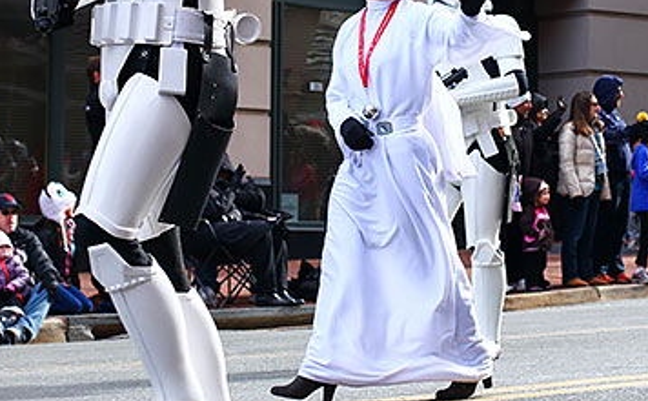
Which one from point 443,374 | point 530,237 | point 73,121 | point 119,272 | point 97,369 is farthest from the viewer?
point 73,121

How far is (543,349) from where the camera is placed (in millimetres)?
10519

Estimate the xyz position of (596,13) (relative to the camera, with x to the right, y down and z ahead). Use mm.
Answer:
(3561, -2439, 23563)

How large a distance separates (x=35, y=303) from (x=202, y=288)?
1.96 metres

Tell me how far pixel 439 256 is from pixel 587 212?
914 centimetres

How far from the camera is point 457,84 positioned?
947 centimetres

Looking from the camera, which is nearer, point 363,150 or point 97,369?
point 363,150

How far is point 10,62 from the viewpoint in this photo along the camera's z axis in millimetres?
19689

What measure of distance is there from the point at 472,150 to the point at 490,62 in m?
0.51

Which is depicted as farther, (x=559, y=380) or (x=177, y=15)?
(x=559, y=380)

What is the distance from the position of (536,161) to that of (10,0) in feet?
20.9

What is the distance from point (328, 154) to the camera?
21474 mm

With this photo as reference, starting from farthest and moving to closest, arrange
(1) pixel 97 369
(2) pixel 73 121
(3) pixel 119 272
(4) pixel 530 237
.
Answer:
1. (2) pixel 73 121
2. (4) pixel 530 237
3. (1) pixel 97 369
4. (3) pixel 119 272

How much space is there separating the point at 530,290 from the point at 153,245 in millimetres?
11189

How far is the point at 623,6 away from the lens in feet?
78.0

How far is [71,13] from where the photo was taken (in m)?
5.54

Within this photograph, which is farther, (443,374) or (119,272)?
(443,374)

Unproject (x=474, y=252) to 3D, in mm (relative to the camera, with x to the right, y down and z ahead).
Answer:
(812, 281, 9821)

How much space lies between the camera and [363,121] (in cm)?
805

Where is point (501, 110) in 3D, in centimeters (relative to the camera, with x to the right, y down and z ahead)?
(95, -48, 970)

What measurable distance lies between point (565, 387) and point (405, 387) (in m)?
0.84

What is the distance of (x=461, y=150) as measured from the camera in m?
8.50

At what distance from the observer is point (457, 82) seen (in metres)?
9.47
